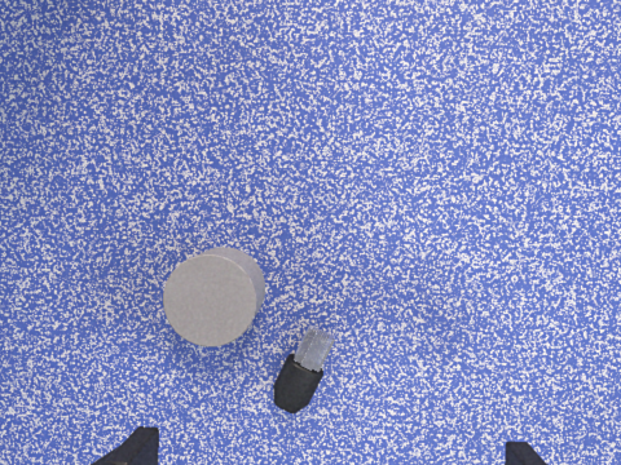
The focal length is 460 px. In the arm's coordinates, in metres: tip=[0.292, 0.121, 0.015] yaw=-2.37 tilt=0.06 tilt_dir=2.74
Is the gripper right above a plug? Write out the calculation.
Plug: pixel (302, 371)
Spot straight below the gripper: (328, 377)
Offset right in the image: about -0.011 m
Offset up in the image: about 0.008 m
Image right, in the arm's axes = (cos(yaw), sin(yaw)) = (cos(-2.37), sin(-2.37)) = (-0.717, -0.697)
Image up, in the arm's axes = (-sin(yaw), cos(yaw)) = (0.697, -0.717)
Move = offset right * image right + offset up * image up = -0.011 * (-0.717, -0.697) + 0.008 * (0.697, -0.717) = (0.013, 0.002) m
New position = tip + move = (0.292, 0.121) + (0.013, 0.002) = (0.305, 0.123) m
Length of the move = sqrt(0.013^2 + 0.002^2) = 0.013 m
Lined up (within 0.02 m)? 0.013 < 0.02, so yes
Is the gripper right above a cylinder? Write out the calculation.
Cylinder: pixel (214, 296)
Spot straight below the gripper: (328, 377)
Offset right in the image: about -0.044 m
Offset up in the image: about 0.041 m
Image right, in the arm's axes = (cos(yaw), sin(yaw)) = (cos(-2.37), sin(-2.37)) = (-0.717, -0.697)
Image up, in the arm's axes = (-sin(yaw), cos(yaw)) = (0.697, -0.717)
Move = offset right * image right + offset up * image up = -0.044 * (-0.717, -0.697) + 0.041 * (0.697, -0.717) = (0.060, 0.001) m
New position = tip + move = (0.292, 0.121) + (0.060, 0.001) = (0.352, 0.122) m
Length of the move = sqrt(0.060^2 + 0.001^2) = 0.060 m
Lined up (within 0.02 m)? 0.060 >= 0.02, so no
